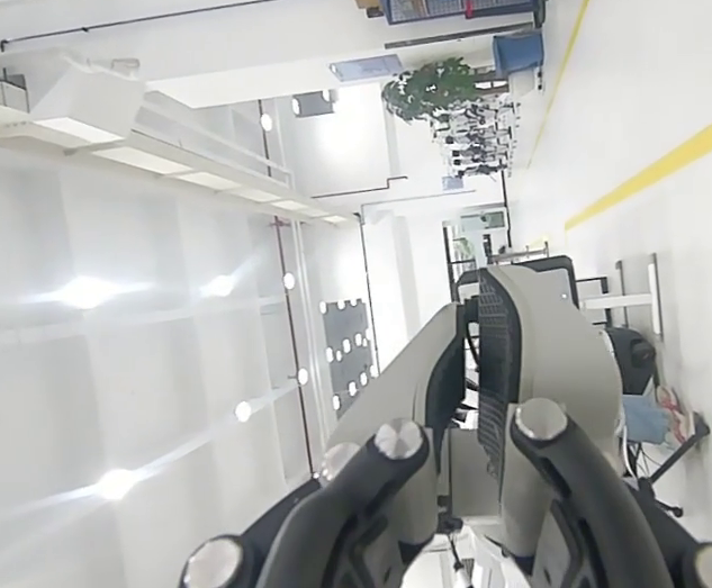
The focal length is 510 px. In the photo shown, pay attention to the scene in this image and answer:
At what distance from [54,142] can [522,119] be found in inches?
197.59

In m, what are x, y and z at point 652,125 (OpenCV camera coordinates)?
(1.521, -0.872, 2.301)

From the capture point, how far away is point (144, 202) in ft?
20.66

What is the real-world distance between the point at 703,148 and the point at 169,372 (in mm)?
5513

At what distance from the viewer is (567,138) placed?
4.36 meters

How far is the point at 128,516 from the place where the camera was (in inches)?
201.39

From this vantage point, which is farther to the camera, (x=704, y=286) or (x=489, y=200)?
(x=489, y=200)

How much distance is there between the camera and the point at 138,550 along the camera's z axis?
5106 millimetres

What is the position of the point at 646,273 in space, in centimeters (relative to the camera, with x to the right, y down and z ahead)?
(164.9, -11.6, 255.7)

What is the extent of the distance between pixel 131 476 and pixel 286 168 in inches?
187.12

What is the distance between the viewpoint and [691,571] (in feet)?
0.20

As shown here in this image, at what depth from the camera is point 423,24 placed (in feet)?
16.72

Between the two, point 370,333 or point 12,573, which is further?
point 370,333

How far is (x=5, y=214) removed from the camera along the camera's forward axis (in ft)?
16.69

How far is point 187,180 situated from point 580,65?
496.5 centimetres

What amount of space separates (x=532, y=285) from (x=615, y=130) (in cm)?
339.7

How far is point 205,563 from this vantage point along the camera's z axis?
0.265ft

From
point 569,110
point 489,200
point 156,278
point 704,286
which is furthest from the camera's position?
point 489,200

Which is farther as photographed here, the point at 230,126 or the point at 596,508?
the point at 230,126

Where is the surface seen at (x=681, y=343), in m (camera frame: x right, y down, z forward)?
(1.581, 0.242, 2.147)

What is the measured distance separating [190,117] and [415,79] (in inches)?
112.40

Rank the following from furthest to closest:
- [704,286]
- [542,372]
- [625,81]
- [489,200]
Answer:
[489,200] → [625,81] → [704,286] → [542,372]

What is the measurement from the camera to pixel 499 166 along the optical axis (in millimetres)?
6938
